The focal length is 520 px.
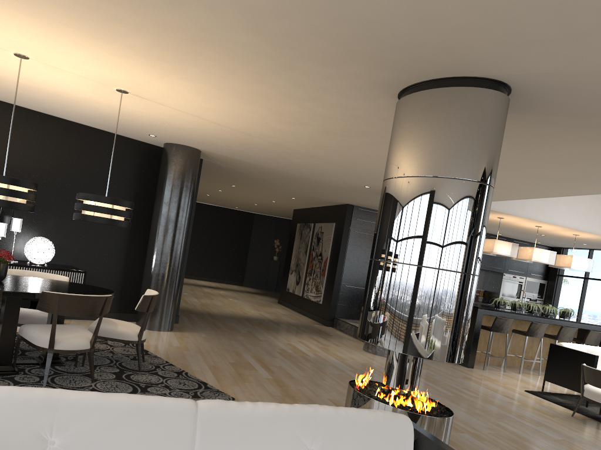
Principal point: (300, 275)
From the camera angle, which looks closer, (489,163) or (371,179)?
(489,163)

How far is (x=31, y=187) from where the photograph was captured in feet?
14.7

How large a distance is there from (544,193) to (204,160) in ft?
16.9

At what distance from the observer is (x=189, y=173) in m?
7.56

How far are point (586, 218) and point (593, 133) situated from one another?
6.25 meters

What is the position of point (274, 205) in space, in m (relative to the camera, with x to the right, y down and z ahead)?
(-0.73, -1.96, 14.79)

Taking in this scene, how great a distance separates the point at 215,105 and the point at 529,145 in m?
2.94

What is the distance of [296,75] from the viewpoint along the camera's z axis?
151 inches

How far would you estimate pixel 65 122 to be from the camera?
7004 mm

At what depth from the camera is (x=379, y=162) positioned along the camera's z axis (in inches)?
254

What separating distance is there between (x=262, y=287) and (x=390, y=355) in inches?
612

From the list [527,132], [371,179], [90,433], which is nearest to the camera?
[90,433]

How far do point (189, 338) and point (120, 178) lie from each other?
2.56 m

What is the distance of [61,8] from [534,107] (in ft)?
10.7

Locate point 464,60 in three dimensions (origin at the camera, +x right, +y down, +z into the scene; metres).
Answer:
(0.98, -1.28, 3.09)

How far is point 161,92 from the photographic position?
489 centimetres

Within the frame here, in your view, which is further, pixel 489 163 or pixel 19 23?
pixel 19 23

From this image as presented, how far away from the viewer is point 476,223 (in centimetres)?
334

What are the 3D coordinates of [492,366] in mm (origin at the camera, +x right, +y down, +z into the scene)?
(3534, 1698, 9555)

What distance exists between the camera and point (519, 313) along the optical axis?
361 inches

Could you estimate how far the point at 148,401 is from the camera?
1926 mm

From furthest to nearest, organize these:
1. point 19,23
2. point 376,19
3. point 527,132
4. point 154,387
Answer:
point 154,387 > point 527,132 > point 19,23 > point 376,19

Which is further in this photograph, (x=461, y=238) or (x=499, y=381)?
(x=499, y=381)
